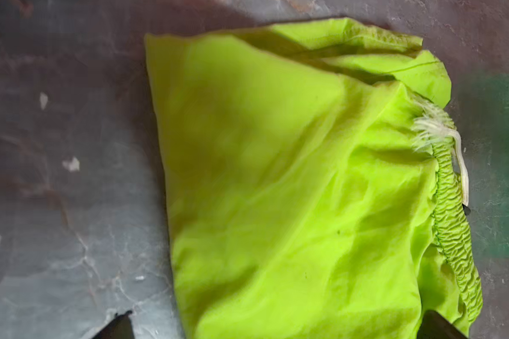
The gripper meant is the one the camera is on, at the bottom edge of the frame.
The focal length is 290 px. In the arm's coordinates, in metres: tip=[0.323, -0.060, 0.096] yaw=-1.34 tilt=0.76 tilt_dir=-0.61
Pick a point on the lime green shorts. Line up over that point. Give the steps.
Lime green shorts: pixel (291, 198)
Where the gripper would land: (203, 275)
Gap right in the picture ≈ 0.042 m
Gap up in the picture ≈ 0.034 m
Picture right, in the arm's axes = (cos(yaw), sin(yaw)) = (cos(-1.34), sin(-1.34)) = (0.229, -0.973)
Picture up, in the arm's axes = (-sin(yaw), cos(yaw)) = (0.973, 0.229)
Move = gap right × picture right + gap up × picture up = 0.042 × (0.229, -0.973) + 0.034 × (0.973, 0.229) = (0.043, -0.033) m
New position = tip + move = (0.323, -0.060) + (0.043, -0.033) = (0.366, -0.093) m
Length of the move = √(0.043² + (-0.033)²) = 0.054 m
Already lined up (within 0.02 m)? 0.054 ≥ 0.02, so no
